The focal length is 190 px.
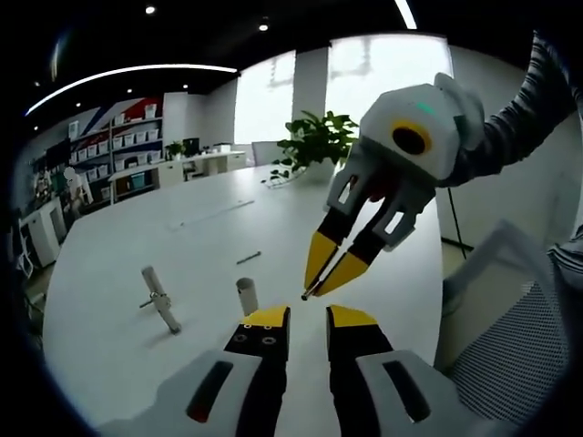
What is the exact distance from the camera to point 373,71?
6.303 ft

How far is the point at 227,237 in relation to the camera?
402 millimetres

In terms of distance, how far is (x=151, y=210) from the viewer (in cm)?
53.3

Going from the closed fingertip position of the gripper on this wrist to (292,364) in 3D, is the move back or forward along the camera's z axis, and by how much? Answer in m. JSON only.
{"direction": "forward", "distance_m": 0.045}

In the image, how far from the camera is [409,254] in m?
0.362

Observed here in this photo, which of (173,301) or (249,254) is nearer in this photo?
(173,301)

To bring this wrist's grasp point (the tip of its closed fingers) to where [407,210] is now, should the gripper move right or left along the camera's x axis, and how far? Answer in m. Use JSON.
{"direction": "right", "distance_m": 0.079}

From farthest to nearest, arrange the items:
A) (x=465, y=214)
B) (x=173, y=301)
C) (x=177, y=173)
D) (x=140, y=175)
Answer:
(x=140, y=175) > (x=177, y=173) > (x=465, y=214) > (x=173, y=301)

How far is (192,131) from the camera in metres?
4.409

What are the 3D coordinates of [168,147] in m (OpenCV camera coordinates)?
(-2.335, -1.311, 2.524)

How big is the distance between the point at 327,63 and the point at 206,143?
13.854 ft

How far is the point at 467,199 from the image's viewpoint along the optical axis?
159.2cm

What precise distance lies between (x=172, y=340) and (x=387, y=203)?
0.904 ft

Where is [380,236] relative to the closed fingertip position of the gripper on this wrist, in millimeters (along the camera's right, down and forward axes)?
(56, -48, 25)

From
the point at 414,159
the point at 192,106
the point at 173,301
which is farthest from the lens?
the point at 192,106

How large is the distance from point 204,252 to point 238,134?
446.2 centimetres

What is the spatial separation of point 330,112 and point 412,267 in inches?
31.41

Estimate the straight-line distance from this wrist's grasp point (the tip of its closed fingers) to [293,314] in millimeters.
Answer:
127

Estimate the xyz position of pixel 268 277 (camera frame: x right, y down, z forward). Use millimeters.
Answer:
(-56, 86, 294)

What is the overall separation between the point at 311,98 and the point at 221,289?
3084 millimetres

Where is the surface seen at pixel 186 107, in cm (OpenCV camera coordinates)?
(-336.1, -330.4, 402.5)

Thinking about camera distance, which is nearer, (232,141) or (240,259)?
(240,259)

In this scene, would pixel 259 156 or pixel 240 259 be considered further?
pixel 259 156

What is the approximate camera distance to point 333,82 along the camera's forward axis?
2.313m

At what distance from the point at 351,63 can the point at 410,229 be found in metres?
3.106

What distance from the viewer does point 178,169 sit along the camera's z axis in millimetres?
2383

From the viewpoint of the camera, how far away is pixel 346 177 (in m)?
0.150
